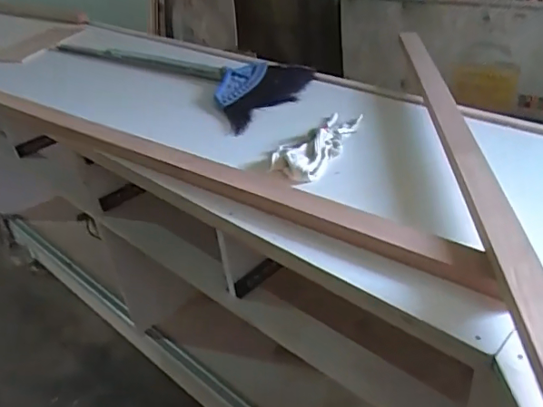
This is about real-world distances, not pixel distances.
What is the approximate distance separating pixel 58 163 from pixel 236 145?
585mm

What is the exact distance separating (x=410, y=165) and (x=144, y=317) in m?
0.976

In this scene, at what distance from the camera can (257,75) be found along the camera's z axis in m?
1.297

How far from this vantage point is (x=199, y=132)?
1.447m

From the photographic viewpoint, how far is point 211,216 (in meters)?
0.855

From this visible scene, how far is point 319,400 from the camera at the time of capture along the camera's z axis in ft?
4.197

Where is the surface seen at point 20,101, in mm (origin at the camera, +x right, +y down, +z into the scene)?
(-632, -256, 1339)

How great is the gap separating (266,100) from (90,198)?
0.502 m

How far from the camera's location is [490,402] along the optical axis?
61.3cm

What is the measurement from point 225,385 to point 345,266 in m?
0.850

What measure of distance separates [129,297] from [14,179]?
522mm

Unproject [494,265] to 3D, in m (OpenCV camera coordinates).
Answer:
(0.280, 0.077, 0.615)

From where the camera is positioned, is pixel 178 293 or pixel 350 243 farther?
pixel 178 293

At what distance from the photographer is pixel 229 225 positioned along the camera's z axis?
2.696ft

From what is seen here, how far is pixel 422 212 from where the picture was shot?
0.877m

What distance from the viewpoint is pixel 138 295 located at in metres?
1.601

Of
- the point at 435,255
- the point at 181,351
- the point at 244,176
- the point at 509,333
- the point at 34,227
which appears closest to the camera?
the point at 509,333

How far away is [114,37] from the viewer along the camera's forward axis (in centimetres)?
205.2

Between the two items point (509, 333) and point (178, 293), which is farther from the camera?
point (178, 293)

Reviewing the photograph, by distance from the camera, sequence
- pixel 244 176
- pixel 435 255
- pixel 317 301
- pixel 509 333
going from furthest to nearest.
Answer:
pixel 317 301 → pixel 244 176 → pixel 435 255 → pixel 509 333

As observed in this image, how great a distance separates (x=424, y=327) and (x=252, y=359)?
2.940 ft

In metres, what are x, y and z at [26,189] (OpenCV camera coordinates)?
(-0.765, -0.042, 1.658)

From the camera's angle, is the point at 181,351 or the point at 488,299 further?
the point at 181,351
